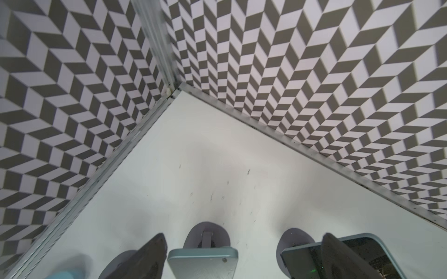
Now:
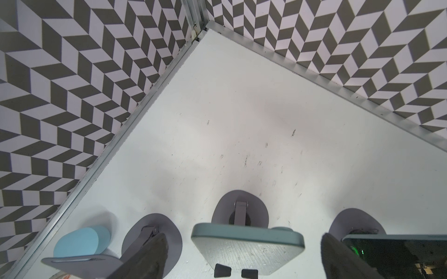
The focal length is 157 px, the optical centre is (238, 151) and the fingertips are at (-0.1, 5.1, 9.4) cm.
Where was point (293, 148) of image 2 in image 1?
[248, 184]
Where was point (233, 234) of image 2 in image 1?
[200, 254]
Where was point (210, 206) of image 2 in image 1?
[181, 238]
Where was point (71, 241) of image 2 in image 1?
out of view
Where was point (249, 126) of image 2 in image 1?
[214, 168]
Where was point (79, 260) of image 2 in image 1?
out of view
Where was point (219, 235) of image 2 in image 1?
[190, 256]
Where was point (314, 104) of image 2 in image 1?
[263, 149]
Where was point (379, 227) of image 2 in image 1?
[311, 240]
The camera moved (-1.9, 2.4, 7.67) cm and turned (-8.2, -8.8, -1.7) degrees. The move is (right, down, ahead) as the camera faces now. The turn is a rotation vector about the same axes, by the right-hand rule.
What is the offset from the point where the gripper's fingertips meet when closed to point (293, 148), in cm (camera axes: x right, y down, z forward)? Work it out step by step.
Match in image 1: (248, 184)
Lens distortion: small
Without the rotation = (248, 184) rotated by (8.2, 8.8, 1.7) degrees = (272, 162)
Shift in x = 272 - 293 = -21 px
Pixels from centre = 272 - 238 = 34 px
Depth = (focal length × move right - pixels from centre × move ahead) / shift = (157 × (-1.9) - 34 × 7.67) / (-21) = (-298.3 - 260.78) / (-21) = -559.08 / (-21) = 26.6 cm
Right of the camera ≈ 9.1 cm
Down from the camera ≈ -0.5 cm
Offset = (right, down, depth) - fingertips = (9.1, -0.5, 26.6) - (-0.1, 5.1, 9.4) = (9.2, -5.6, 17.2) cm
If I closed now, would that point be between the fingertips? no
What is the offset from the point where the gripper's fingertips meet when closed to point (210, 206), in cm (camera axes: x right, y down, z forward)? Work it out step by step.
Match in image 1: (181, 238)
Lens distortion: small
Without the rotation = (181, 238) rotated by (8.2, 8.8, 1.7) degrees = (208, 207)
Shift in x = 208 - 210 = -2 px, too small to triangulate
Depth ≈ 24.3 cm
Right of the camera ≈ -4.5 cm
Down from the camera ≈ 8.1 cm
Offset = (right, down, depth) - fingertips = (-4.5, 8.1, 24.3) - (-0.1, 5.1, 9.4) = (-4.4, 3.0, 14.9) cm
If I closed now, would that point be between the fingertips? no
